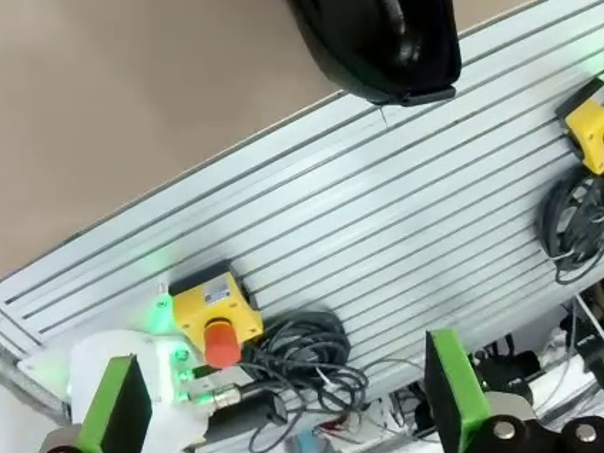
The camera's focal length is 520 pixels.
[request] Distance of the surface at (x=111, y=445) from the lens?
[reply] From the lens, the surface at (x=111, y=445) is about 10.9 centimetres away.
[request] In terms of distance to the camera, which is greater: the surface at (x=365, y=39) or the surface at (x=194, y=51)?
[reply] Comparing the surface at (x=365, y=39) with the surface at (x=194, y=51), the object at greater depth is the surface at (x=194, y=51).
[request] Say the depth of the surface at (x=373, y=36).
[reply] The depth at the surface at (x=373, y=36) is 21.0 centimetres.
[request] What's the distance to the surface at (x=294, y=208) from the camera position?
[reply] From the look of it, the surface at (x=294, y=208) is 54.3 centimetres from the camera.
